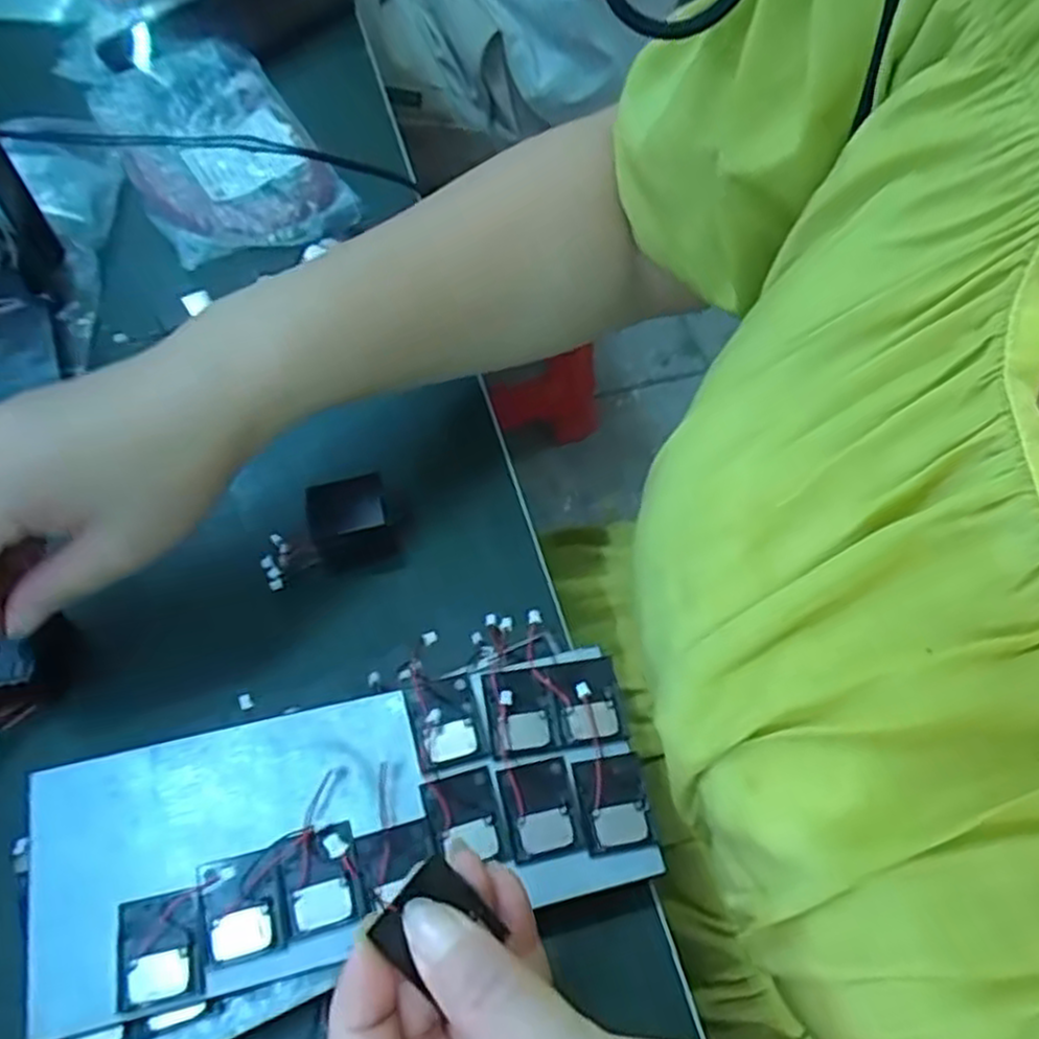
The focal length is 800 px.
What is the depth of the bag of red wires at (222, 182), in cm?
47.7
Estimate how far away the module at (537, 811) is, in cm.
27.0
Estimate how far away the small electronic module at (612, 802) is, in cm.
27.2
